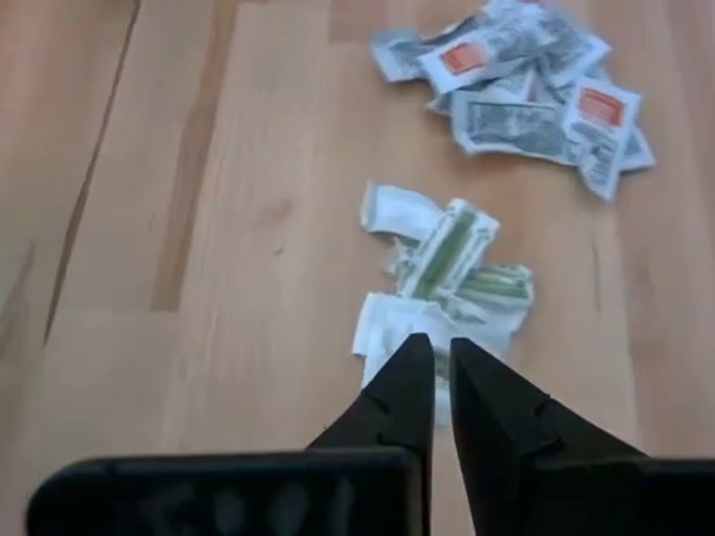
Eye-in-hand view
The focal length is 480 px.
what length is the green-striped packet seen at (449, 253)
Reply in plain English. At full length, the green-striped packet seen at (449, 253) measures close to 41 millimeters.
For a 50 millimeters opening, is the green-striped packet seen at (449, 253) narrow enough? yes
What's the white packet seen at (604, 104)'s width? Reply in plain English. A gripper closing on the white packet seen at (604, 104) needs an opening of about 30 millimeters.
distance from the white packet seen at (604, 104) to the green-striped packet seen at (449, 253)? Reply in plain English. A string stretched from the white packet seen at (604, 104) to the green-striped packet seen at (449, 253) would measure 110 millimeters.
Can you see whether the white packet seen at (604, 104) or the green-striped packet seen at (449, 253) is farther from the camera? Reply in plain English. When the white packet seen at (604, 104) and the green-striped packet seen at (449, 253) are compared by camera distance, the farther is the white packet.
